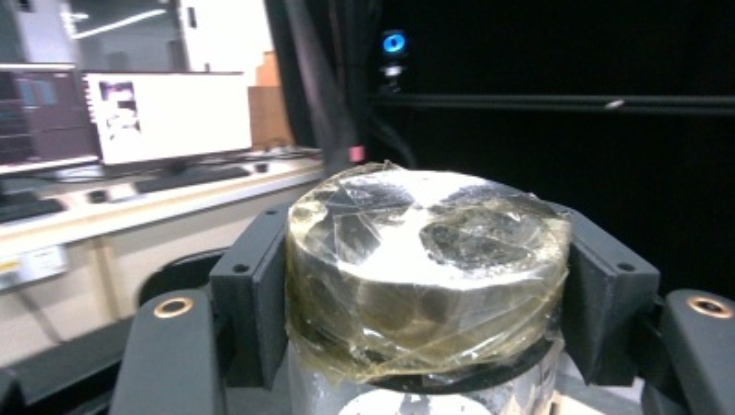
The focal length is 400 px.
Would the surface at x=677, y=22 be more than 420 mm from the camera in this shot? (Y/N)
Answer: Y
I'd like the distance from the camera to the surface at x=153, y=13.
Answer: 361.6 cm
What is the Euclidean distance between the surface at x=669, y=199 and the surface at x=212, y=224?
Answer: 151.3 cm
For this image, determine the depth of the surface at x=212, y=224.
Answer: 157.9 cm
